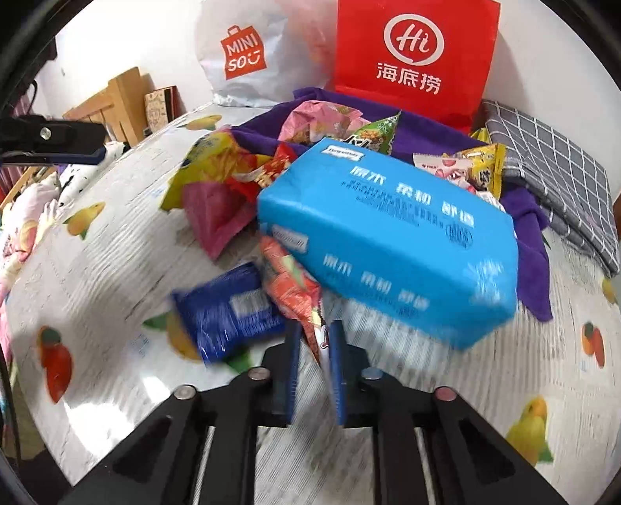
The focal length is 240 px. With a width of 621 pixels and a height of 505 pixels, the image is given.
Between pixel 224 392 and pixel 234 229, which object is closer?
pixel 224 392

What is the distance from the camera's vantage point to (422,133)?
0.958 ft

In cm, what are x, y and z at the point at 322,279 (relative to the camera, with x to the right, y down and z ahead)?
(0.8, 1.6, 14.8)

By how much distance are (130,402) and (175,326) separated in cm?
6.4

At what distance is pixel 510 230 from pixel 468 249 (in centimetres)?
5.2

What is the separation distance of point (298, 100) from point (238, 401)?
0.35 meters

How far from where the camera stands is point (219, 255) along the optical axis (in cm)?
17.1

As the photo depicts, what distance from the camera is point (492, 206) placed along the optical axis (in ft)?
0.42

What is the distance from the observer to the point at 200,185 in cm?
15.7

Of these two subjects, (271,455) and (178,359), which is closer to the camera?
(271,455)

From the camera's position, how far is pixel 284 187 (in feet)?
0.43

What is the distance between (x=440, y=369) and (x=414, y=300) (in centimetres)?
5.2

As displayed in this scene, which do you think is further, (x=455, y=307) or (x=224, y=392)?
(x=455, y=307)

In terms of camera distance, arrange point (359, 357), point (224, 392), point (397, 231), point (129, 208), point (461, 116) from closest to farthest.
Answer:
point (224, 392), point (359, 357), point (397, 231), point (129, 208), point (461, 116)

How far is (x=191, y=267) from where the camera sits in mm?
164

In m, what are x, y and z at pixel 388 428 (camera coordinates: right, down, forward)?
(0.021, 0.047, 0.050)

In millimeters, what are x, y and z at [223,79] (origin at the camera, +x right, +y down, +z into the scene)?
(-160, -318, 339)

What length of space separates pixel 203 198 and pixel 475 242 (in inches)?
6.88

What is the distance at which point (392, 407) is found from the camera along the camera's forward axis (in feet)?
0.19

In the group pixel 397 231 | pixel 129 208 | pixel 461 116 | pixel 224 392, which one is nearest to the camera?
pixel 224 392

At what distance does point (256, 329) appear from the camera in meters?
0.13

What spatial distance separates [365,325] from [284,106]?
28.5 cm

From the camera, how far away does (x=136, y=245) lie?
178mm
